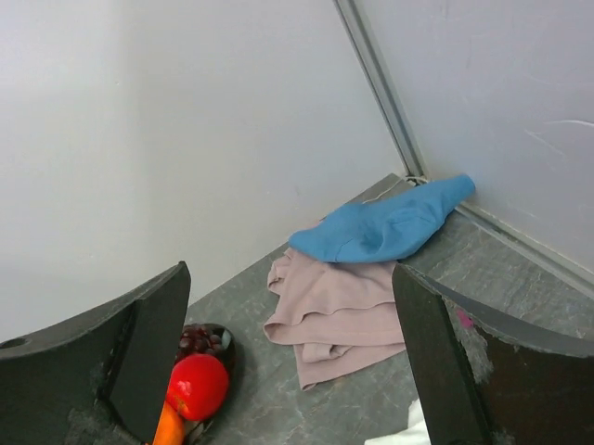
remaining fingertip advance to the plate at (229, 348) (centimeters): 12.8
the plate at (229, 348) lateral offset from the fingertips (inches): 3.7 to the left
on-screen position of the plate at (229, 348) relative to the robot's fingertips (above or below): below
